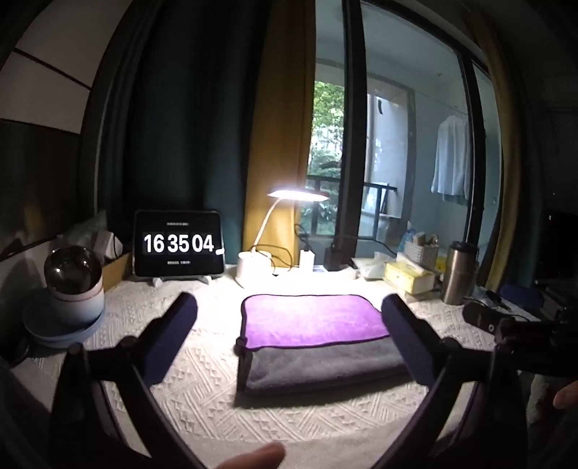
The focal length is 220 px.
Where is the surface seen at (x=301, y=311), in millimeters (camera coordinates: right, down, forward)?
(31, 167, 451)

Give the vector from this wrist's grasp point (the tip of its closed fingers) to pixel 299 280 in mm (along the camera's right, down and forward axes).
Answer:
(36, 98, 479)

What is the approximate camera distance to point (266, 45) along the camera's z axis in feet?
1.536

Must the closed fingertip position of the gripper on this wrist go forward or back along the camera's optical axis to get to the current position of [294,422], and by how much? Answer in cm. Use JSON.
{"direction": "forward", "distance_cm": 5.7}

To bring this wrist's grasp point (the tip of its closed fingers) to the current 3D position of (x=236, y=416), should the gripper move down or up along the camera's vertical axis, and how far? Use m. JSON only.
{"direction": "down", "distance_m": 0.179}

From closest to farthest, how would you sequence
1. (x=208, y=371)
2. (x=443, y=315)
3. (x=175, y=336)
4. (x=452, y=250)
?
(x=175, y=336) → (x=208, y=371) → (x=443, y=315) → (x=452, y=250)

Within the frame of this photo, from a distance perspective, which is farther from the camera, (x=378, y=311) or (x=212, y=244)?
(x=212, y=244)

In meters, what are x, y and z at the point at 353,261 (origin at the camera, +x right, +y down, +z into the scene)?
(0.250, 0.108, 0.809)

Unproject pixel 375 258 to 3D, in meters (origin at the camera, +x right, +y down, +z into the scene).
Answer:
(0.283, 0.080, 0.663)

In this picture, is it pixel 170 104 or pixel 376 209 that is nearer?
pixel 170 104

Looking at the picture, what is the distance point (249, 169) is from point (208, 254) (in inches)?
10.03

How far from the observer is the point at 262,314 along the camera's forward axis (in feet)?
1.386

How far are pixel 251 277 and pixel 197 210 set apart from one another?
0.811 ft

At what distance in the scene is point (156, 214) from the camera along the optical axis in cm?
52.0

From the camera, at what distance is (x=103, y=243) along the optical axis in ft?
1.161

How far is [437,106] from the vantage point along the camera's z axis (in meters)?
1.871

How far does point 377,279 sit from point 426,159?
2.167m

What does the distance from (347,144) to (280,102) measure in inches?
13.01

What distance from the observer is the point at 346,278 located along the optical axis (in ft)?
2.107

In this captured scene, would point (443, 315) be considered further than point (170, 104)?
No

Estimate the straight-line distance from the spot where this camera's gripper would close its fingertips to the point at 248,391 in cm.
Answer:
19.0

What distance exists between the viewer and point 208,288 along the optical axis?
19.97 inches

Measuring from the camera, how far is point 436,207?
7.059 ft

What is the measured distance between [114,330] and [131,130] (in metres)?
0.537

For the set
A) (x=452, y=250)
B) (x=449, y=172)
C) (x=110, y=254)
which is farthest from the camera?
(x=449, y=172)

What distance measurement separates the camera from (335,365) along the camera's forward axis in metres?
0.274

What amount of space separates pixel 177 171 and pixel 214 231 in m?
0.203
